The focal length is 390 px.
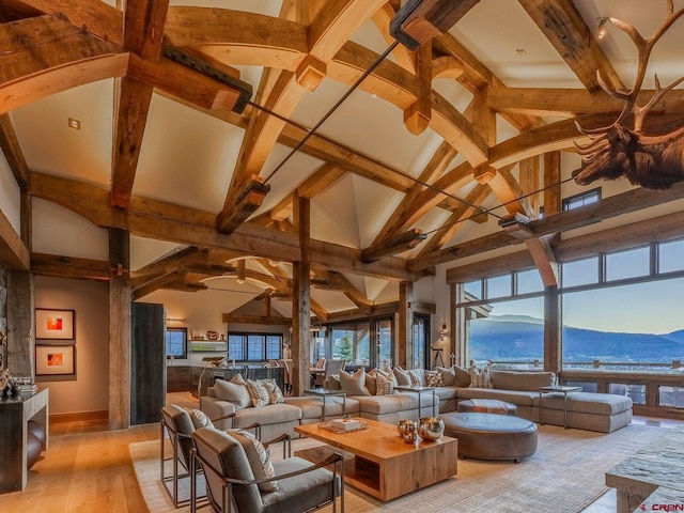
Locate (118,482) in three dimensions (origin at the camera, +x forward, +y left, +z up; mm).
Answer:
(3914, 2257, -2278)

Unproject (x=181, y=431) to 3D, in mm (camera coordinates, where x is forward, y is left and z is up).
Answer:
(3262, 1351, -1468)

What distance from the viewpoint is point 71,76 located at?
8.21 feet

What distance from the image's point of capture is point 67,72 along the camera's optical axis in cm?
244

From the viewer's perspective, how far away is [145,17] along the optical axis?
7.86ft

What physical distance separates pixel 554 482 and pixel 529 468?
440 mm

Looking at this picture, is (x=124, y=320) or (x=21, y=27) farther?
(x=124, y=320)

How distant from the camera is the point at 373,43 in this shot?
5.05m

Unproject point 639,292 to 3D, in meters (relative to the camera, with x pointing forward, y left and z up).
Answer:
(7.86, -6.02, -0.72)

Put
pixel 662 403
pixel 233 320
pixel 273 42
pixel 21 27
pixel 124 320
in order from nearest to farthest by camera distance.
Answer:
pixel 21 27 → pixel 273 42 → pixel 124 320 → pixel 662 403 → pixel 233 320

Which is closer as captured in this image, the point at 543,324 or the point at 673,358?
the point at 673,358

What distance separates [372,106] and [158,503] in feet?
18.5

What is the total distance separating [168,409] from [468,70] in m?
5.67

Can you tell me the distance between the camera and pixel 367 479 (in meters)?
3.78

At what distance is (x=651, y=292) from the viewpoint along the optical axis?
7695 mm

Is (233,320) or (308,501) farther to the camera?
(233,320)

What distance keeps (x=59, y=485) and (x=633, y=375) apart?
9203 millimetres

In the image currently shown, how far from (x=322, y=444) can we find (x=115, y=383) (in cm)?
330

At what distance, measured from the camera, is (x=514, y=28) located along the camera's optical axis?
4.40 m

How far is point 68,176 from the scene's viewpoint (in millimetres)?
5711

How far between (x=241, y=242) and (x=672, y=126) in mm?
6195

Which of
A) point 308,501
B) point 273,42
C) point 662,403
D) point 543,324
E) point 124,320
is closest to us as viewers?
point 308,501

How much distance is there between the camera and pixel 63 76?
2.45m
